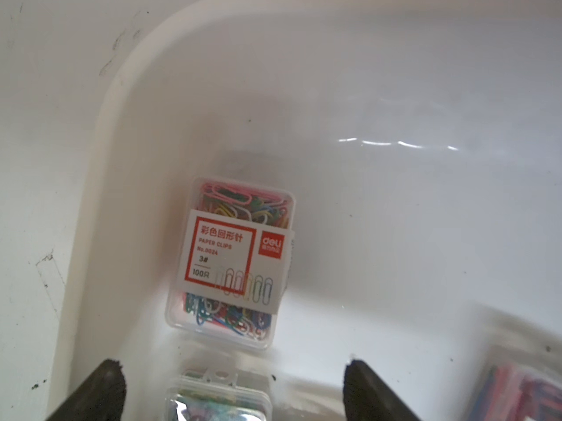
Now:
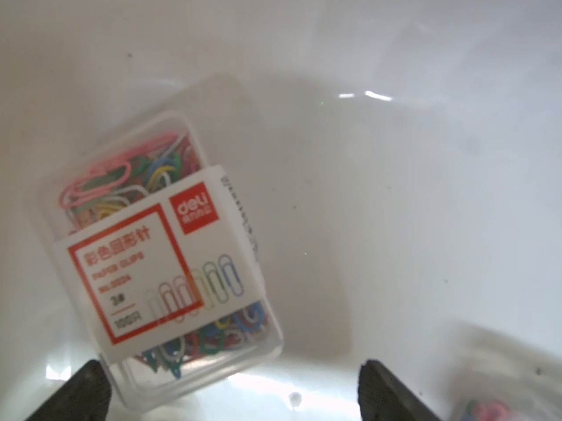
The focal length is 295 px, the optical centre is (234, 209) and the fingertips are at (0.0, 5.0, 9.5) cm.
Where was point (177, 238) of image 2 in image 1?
[253, 252]
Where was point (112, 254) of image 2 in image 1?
[216, 235]
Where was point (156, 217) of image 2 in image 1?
[250, 235]
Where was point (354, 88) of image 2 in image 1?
[394, 140]
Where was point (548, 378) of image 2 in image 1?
[557, 355]
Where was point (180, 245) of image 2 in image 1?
[252, 257]
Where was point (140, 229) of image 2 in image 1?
[238, 234]
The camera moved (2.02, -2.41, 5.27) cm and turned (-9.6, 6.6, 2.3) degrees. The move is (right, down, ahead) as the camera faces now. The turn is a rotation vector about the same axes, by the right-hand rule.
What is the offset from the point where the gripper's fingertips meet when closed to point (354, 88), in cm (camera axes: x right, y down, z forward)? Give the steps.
Same point in image 1: (394, 140)
Lens distortion: small
Corrected for the turn = (394, 140) rotated by (9.6, -6.6, -2.3) degrees = (356, 85)
Parallax in y = 85 - 88 = -3 px, too small to triangulate
Estimated depth: about 8.7 cm
Right of the camera: about 3.5 cm
Down from the camera: about -3.3 cm
From the fingertips = (right, down, depth) - fingertips = (3.5, -3.3, 8.7) - (0.0, 5.0, 9.5) = (3.5, -8.3, -0.8) cm
Is that point where the fingertips would close? no
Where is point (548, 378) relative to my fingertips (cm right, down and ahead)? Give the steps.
Same point in image 1: (557, 355)
Lens distortion: small
Corrected for the turn = (557, 355) rotated by (9.6, -6.6, -2.3) degrees = (479, 276)
Parallax in y = 276 - 378 = -102 px
Pixels from centre = 276 - 209 = 67 px
Depth = (focal length * move down - pixels from centre * move ahead) / parallax = (295 * (-2.41) - 67 * 5.27) / (-102) = (-710.95 - 353.09) / (-102) = -1064.04 / (-102) = 10.4 cm
Right of the camera: about 11.1 cm
Down from the camera: about 5.6 cm
From the fingertips = (right, down, depth) - fingertips = (11.1, 5.6, 10.4) - (0.0, 5.0, 9.5) = (11.1, 0.6, 0.9) cm
Is that point where the fingertips would close? no
